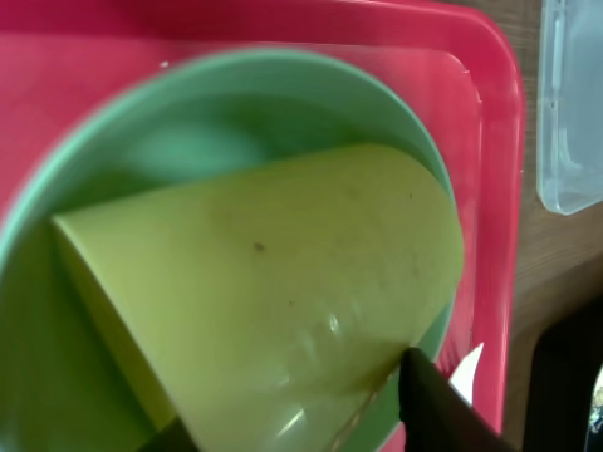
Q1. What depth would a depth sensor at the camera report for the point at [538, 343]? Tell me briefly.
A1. The point at [538, 343] is at a depth of 27.8 centimeters.

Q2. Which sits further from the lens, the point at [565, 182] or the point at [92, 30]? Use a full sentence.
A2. Looking at the point at [92, 30] and the point at [565, 182], the one further back is the point at [565, 182].

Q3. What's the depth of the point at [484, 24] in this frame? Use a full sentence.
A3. From the look of it, the point at [484, 24] is 16.2 centimeters from the camera.

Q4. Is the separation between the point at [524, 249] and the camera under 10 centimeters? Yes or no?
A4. no

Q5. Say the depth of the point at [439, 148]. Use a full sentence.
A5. The camera sees the point at [439, 148] at a depth of 18.3 centimeters.

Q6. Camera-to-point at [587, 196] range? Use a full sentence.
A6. Along the camera's viewing axis, the point at [587, 196] is 25.9 centimeters out.

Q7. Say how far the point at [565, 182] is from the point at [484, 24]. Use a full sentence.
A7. The straight-line distance between the point at [565, 182] and the point at [484, 24] is 13.6 centimeters.

